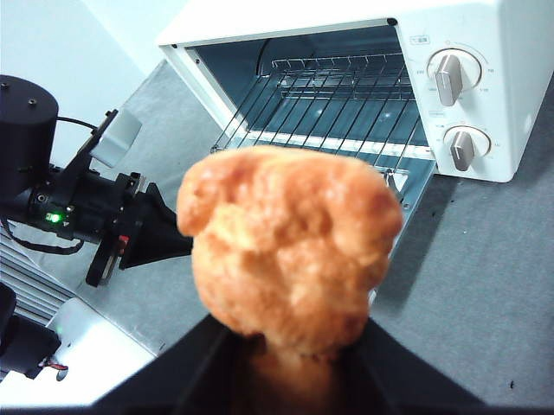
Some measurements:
From this vantage point, how far off is the bread at [291, 246]? In mm, please. Return JSON. Answer: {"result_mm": 79}
From this vantage point, how far off is the surface at [35, 67]? In mm, please. Return JSON. Answer: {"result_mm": 1310}
From this vantage point, how far off is the oven at [371, 95]? In mm, please. Return JSON. Answer: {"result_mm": 516}
From this vantage point, how far off is the surface at [331, 79]? In mm, please. Return JSON. Answer: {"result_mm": 567}
From this vantage point, how far off is the surface at [44, 132]? In mm, please. Return JSON. Answer: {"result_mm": 299}
From this vantage point, how far off is the surface at [393, 73]? In mm, please. Return JSON. Answer: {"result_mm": 518}
Distance of the surface at [124, 336] from the lens? In mm, please. Return JSON. Answer: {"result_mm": 490}
